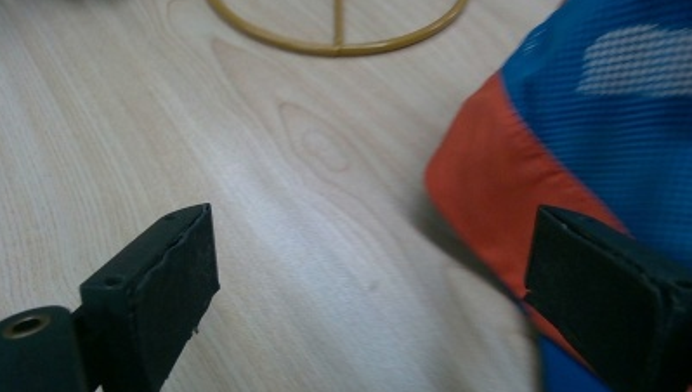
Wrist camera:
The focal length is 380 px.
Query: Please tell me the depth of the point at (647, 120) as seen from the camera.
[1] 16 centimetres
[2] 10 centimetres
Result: 2
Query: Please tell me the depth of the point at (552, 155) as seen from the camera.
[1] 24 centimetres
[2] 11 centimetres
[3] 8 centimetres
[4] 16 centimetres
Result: 2
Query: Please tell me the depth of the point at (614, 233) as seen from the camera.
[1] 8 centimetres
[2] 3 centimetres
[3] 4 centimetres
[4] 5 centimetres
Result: 1
